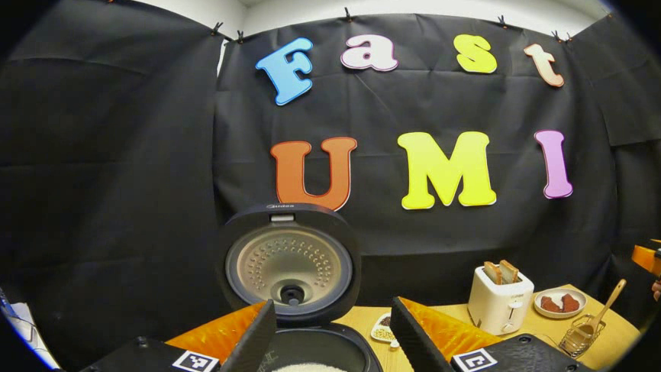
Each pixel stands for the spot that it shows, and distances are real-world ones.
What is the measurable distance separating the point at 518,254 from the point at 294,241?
77.4 centimetres

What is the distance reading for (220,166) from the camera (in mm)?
871

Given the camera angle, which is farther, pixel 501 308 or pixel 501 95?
pixel 501 95

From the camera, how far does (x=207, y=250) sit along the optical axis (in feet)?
2.652

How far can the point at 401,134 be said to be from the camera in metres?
0.770

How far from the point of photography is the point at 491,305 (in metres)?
0.404

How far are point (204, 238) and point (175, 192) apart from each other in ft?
0.730

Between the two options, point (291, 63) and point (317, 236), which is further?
point (291, 63)

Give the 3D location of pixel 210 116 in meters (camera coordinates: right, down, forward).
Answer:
(-0.483, -0.321, 0.860)

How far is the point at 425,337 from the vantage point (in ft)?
0.288

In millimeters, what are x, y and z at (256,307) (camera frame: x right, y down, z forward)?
(-47, 85, 129)

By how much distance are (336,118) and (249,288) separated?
676 mm

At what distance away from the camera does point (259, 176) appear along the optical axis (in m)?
0.857

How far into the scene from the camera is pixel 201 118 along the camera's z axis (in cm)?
82.7

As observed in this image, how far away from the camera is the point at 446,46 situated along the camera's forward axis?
73.0 centimetres

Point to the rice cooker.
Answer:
[311, 370]

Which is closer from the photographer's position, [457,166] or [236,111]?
[457,166]
